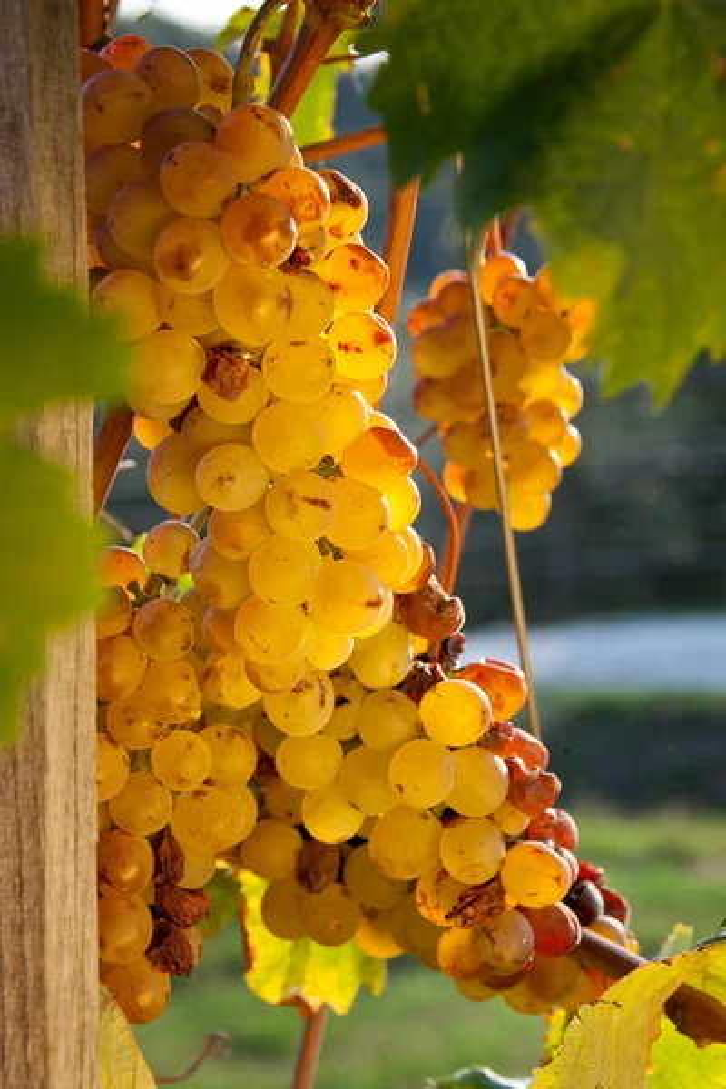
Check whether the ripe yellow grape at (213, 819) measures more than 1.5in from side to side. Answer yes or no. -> No
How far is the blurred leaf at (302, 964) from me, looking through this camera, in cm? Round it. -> About 47cm
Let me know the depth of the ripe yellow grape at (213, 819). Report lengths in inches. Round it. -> About 15in
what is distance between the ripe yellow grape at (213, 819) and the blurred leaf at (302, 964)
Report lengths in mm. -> About 108mm
